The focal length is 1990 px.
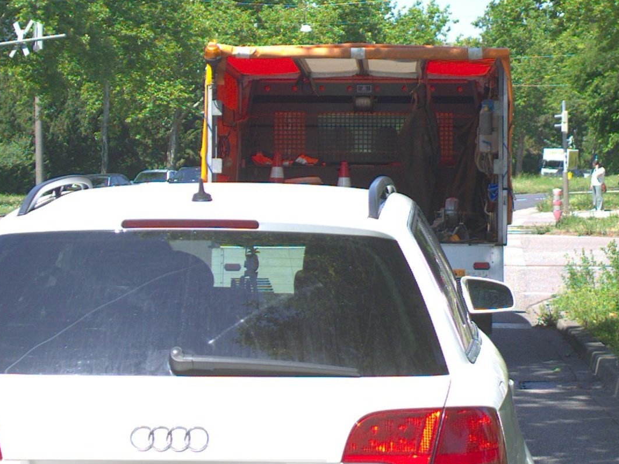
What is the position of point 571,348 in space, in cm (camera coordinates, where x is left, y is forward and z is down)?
(-215, 1637, 95)

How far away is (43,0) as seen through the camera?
75122 mm

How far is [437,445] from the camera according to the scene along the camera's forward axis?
14.7 feet

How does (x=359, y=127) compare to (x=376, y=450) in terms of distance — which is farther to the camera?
(x=359, y=127)

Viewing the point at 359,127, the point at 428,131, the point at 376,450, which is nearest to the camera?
the point at 376,450

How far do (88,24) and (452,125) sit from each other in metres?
61.8

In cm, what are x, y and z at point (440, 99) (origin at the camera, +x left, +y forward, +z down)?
(-103, 1568, -104)

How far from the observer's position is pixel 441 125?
15.7 m

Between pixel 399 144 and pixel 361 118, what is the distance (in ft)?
1.33

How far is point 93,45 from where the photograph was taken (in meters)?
77.6

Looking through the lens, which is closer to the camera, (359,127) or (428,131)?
(428,131)

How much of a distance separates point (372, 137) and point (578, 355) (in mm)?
2752

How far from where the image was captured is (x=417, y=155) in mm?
15528

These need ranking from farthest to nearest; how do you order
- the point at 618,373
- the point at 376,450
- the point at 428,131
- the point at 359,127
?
the point at 359,127 > the point at 428,131 > the point at 618,373 > the point at 376,450

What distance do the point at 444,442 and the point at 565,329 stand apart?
13.7 m

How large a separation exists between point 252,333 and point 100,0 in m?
72.8

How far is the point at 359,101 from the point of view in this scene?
1716cm

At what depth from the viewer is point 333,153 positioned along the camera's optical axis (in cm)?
1726

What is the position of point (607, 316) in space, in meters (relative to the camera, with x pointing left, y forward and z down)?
(-2.58, 17.25, 0.73)

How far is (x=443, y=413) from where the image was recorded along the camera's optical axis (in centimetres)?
451

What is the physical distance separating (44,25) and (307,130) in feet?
200

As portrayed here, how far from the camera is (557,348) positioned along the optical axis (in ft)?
53.6

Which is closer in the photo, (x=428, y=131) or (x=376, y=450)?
(x=376, y=450)
